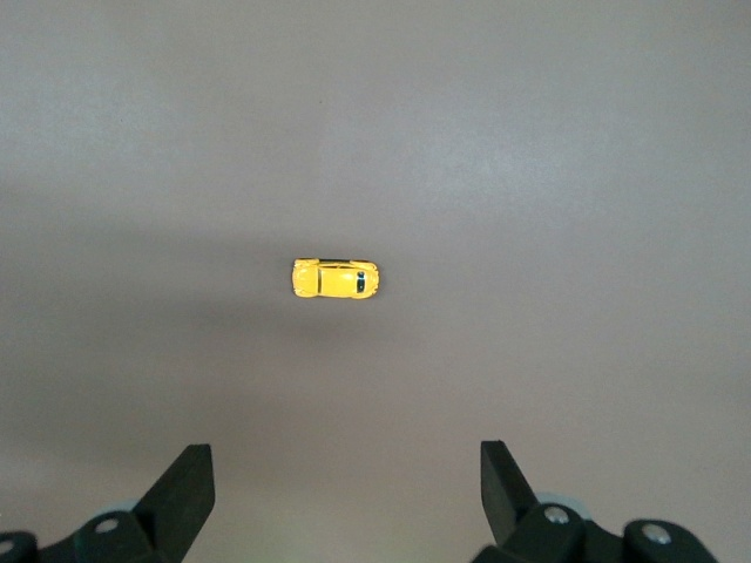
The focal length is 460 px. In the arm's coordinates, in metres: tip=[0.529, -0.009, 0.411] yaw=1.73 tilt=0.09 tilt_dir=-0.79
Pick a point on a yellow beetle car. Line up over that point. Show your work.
Yellow beetle car: pixel (317, 278)
Spot straight below the gripper: (390, 275)
Gap right in the picture ≈ -0.083 m
Gap up in the picture ≈ 0.004 m
Picture right, in the arm's axes = (cos(yaw), sin(yaw)) = (cos(1.73), sin(1.73)) = (-0.159, 0.987)
Picture up, in the arm's axes = (-sin(yaw), cos(yaw)) = (-0.987, -0.159)
Move = gap right × picture right + gap up × picture up = -0.083 × (-0.159, 0.987) + 0.004 × (-0.987, -0.159) = (0.009, -0.083) m
New position = tip + move = (0.529, -0.009) + (0.009, -0.083) = (0.538, -0.092) m
Length of the move = √(0.009² + (-0.083)²) = 0.083 m
Already lined up (within 0.02 m)? 0.083 ≥ 0.02, so no
